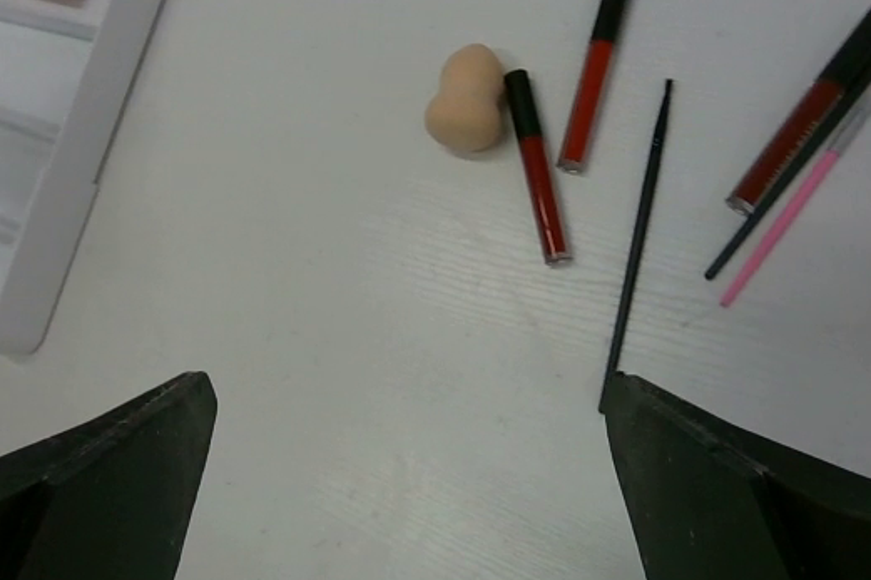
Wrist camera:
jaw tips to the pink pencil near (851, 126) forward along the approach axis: 6.4 inches
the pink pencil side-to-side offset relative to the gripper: 7.6 inches to the right
